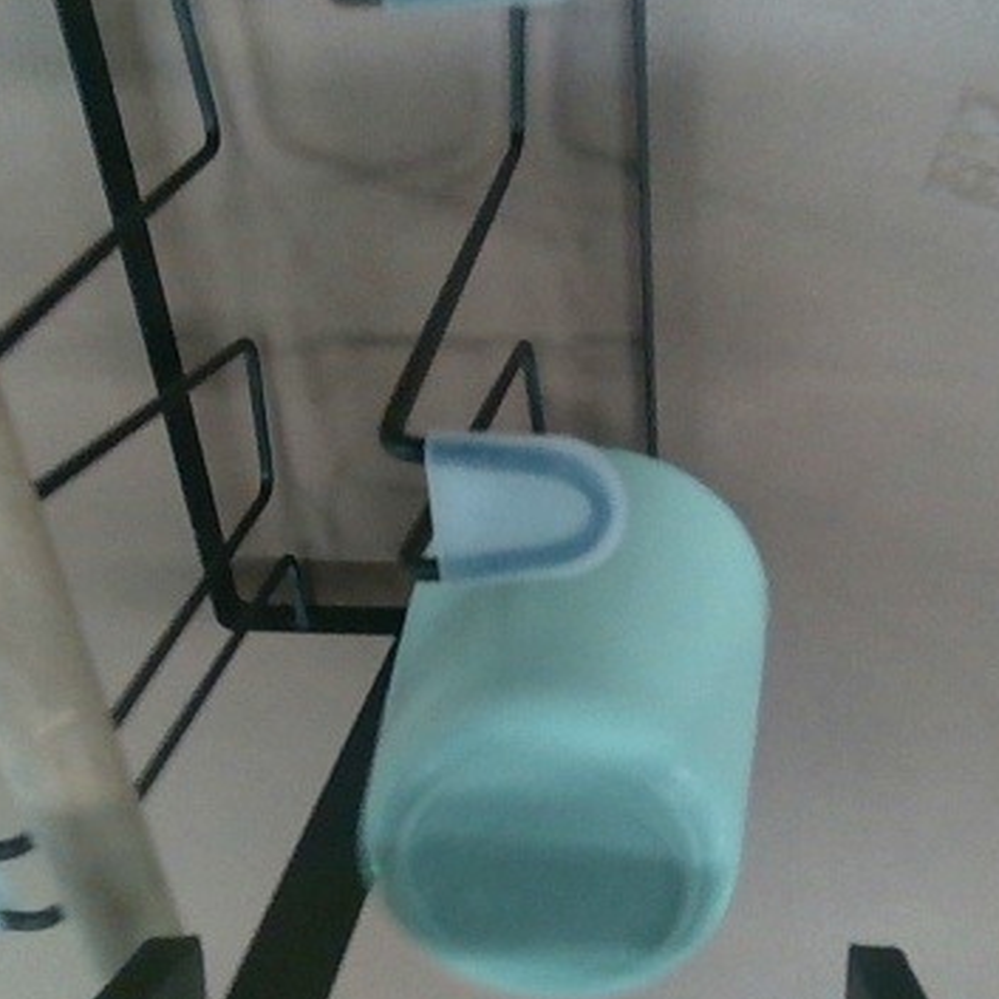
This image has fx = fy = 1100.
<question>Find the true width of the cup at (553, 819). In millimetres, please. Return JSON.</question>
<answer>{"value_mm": 64}</answer>
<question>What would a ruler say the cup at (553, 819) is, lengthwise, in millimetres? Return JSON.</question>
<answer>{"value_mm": 101}</answer>
